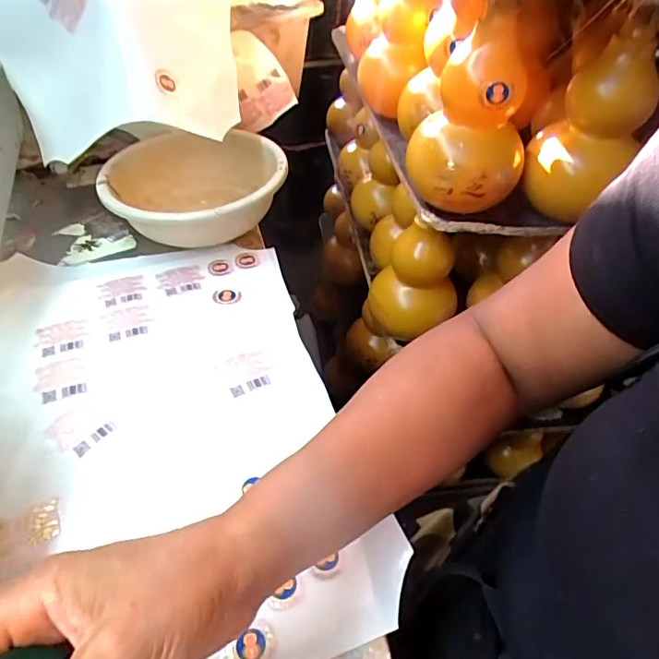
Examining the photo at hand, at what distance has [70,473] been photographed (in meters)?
0.373

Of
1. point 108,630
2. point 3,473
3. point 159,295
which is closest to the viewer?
point 108,630

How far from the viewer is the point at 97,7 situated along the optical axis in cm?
48.4

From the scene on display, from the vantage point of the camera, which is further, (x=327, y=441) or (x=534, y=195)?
(x=534, y=195)

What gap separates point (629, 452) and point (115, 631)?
202mm

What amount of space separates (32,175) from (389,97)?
1.507 feet

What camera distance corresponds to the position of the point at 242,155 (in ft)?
2.023

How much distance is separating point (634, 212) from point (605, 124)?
26.0 centimetres

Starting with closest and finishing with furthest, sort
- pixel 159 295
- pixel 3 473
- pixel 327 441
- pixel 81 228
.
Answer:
pixel 327 441 → pixel 3 473 → pixel 159 295 → pixel 81 228

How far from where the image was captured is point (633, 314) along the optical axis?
230mm

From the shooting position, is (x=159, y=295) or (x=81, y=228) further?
(x=81, y=228)

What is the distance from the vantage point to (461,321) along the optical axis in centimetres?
34.4

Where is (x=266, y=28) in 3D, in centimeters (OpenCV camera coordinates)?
(-7.8, -37.3, 64.8)

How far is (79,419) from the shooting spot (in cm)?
39.8

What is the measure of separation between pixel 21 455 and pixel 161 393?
0.106m

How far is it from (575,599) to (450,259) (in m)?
0.390

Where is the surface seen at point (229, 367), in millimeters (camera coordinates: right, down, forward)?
(-85, 32, 442)

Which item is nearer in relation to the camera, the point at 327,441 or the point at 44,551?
the point at 327,441

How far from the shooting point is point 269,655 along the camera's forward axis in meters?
0.296

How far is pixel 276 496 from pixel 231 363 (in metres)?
0.208

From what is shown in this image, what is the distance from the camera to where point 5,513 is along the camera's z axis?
353 millimetres

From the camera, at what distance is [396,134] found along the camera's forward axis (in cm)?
58.2

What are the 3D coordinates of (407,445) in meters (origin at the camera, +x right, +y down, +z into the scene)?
(0.043, 0.064, 0.291)
